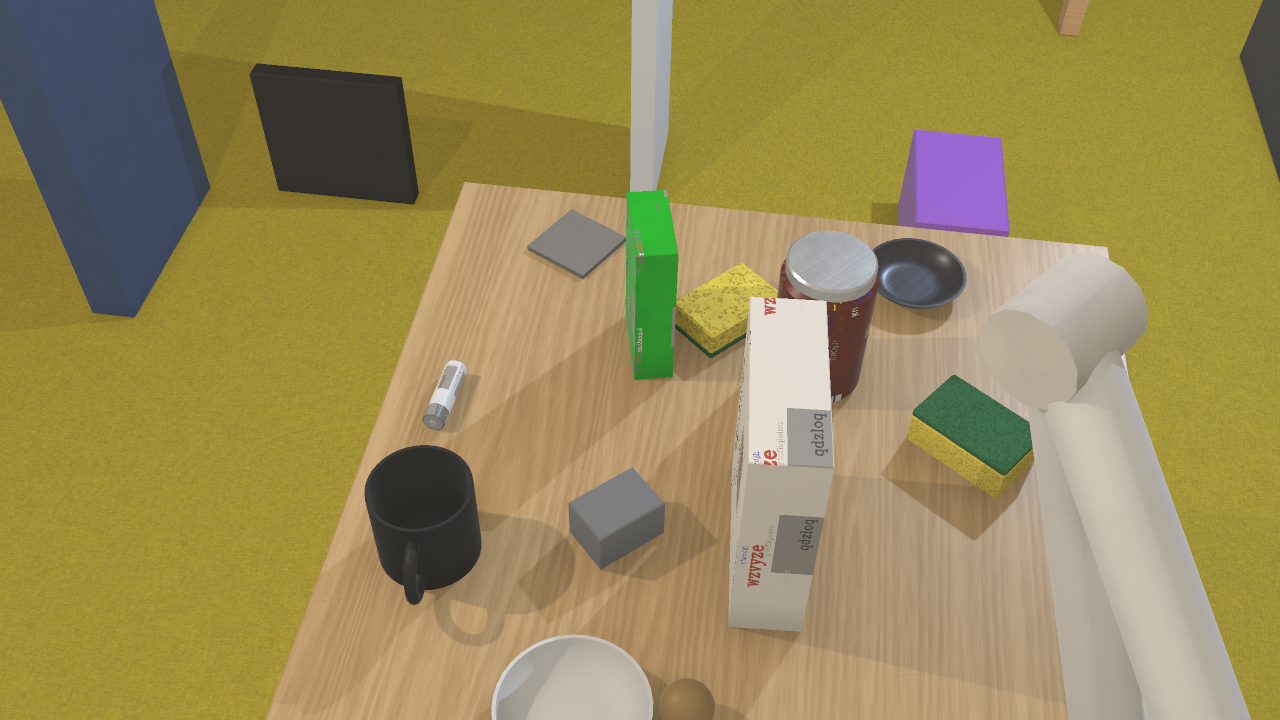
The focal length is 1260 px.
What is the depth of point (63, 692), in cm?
196.7
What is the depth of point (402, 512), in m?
1.09
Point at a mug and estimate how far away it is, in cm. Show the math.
Location: (423, 502)
Edges: (408, 447), (443, 586)
Size in pixels = √((443 - 408)² + (586 - 447)²) = 143 px
Real size ≈ 11.9 cm
Distance from the camera = focal length × real size / size in pixels = 1260 × 11.9 / 143 = 104.9 cm
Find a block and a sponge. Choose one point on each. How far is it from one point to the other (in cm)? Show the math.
Block: at (616, 517), depth ≈ 104.7 cm
Sponge: at (973, 435), depth ≈ 111.8 cm
Offset in the image plane ≈ 32.1 cm
Depth offset = 111.8 - 104.7 = 7.1 cm
Distance = √(offset in the image plane² + depth offset²) = √(32.1² + 7.1²) = 32.9 cm
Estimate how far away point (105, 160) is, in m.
2.34
